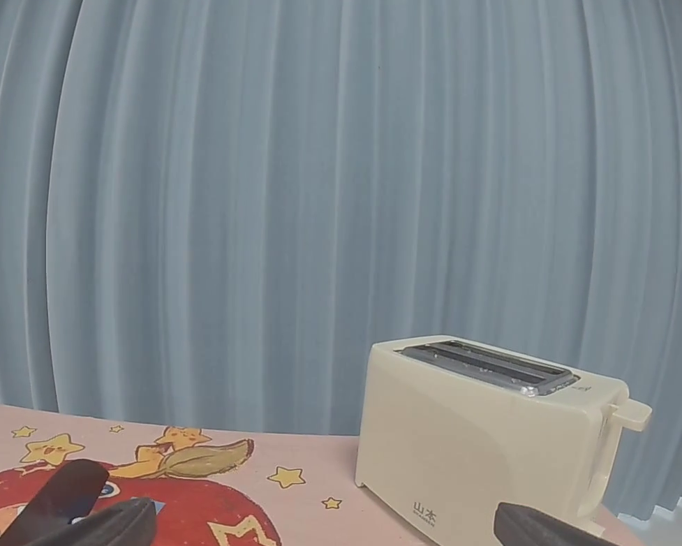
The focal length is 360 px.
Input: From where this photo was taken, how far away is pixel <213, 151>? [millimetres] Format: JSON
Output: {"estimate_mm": 914}
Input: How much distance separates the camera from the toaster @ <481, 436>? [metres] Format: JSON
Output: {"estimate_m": 0.235}
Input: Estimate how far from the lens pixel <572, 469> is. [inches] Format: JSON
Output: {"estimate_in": 7.5}
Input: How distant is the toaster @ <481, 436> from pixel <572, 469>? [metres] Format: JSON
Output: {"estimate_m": 0.068}
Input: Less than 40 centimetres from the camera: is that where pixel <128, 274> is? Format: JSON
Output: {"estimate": false}
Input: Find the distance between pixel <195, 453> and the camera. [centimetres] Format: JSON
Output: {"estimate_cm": 38.9}
